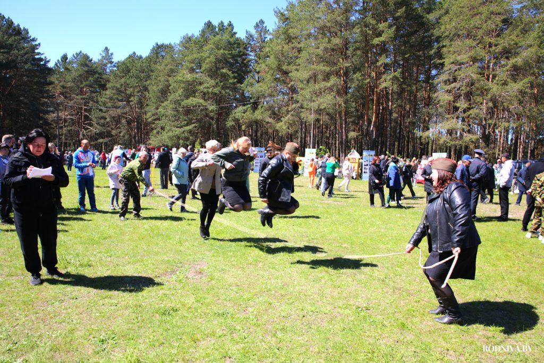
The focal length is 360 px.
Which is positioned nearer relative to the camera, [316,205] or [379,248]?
[379,248]

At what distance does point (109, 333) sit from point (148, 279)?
1576mm

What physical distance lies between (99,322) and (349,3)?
115 feet

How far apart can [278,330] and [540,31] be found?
34.0 meters

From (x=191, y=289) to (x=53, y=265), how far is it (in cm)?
209

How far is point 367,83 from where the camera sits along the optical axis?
1396 inches

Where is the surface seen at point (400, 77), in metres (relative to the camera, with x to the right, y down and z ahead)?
(13.04, -10.48, 36.38)

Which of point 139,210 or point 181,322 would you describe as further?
point 139,210

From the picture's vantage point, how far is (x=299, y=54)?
41.8 metres

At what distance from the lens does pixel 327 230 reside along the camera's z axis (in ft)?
31.1

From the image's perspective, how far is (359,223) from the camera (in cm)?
1063

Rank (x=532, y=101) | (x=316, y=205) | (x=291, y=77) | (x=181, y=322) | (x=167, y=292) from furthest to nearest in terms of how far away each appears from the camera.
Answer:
(x=291, y=77) > (x=532, y=101) > (x=316, y=205) > (x=167, y=292) > (x=181, y=322)

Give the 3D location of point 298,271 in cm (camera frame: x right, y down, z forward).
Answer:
(43, 147, 586)

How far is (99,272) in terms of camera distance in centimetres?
556

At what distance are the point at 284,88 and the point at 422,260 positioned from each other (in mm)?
41804

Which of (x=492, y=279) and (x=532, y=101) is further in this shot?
(x=532, y=101)

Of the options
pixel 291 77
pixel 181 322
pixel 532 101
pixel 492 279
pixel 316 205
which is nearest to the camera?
pixel 181 322

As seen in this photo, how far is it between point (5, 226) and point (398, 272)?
8586mm

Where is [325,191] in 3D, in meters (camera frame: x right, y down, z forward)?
(2.52, 0.45, 16.98)

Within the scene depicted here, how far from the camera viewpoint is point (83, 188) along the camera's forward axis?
34.9ft

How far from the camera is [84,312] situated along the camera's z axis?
13.8ft

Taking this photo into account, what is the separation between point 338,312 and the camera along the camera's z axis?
4.43 m

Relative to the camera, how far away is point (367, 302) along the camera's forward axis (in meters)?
4.77
